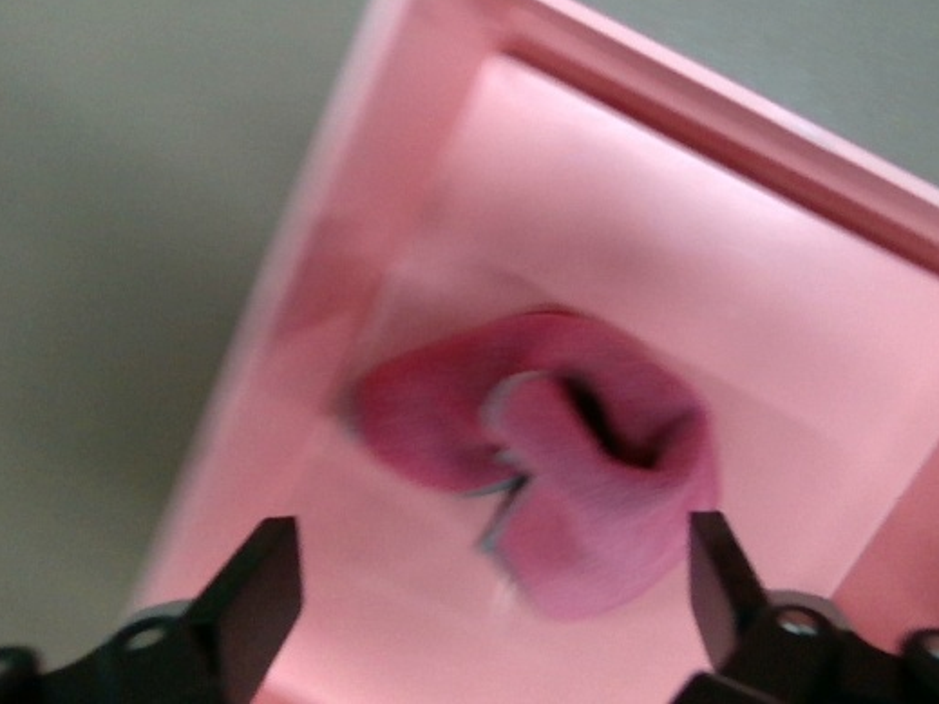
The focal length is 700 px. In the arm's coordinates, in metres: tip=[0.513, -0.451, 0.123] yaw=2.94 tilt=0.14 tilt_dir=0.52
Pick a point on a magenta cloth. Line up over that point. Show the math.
Magenta cloth: pixel (545, 406)
Spot straight below the gripper: (535, 391)
Gap right in the picture ≈ 0.004 m
Gap up in the picture ≈ -0.005 m
Picture right, in the arm's axes = (cos(yaw), sin(yaw)) = (cos(2.94), sin(2.94)) = (-0.980, 0.200)
Picture up, in the arm's axes = (-sin(yaw), cos(yaw)) = (-0.200, -0.980)
Move = gap right × picture right + gap up × picture up = 0.004 × (-0.980, 0.200) + (-0.005) × (-0.200, -0.980) = (-0.003, 0.006) m
Goal = tip + move = (0.513, -0.451) + (-0.003, 0.006) = (0.510, -0.445) m
Distance to move = √((-0.003)² + 0.006²) = 0.007 m
Already lined up (within 0.02 m)? 0.007 < 0.02, so yes
